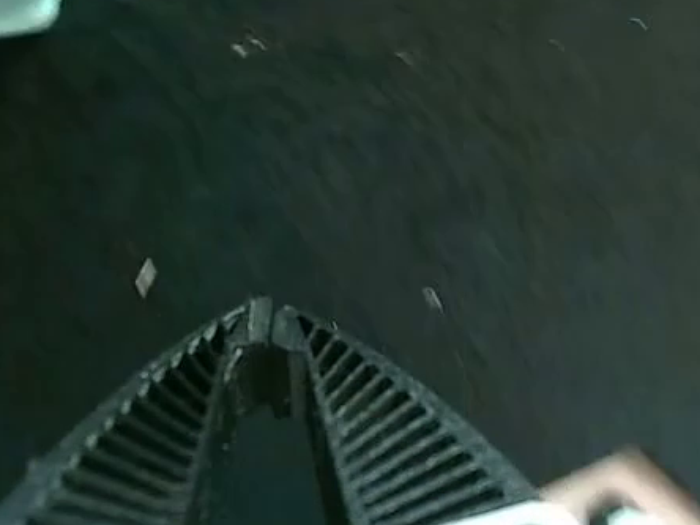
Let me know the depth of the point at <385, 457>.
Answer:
9.7 cm.
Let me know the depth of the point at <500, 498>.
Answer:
8.9 cm.
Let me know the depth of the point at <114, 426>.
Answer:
10.1 cm.
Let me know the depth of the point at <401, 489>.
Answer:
9.2 cm.
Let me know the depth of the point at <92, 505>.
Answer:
8.7 cm.
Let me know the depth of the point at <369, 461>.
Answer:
9.7 cm.
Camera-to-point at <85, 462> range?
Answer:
9.4 cm.
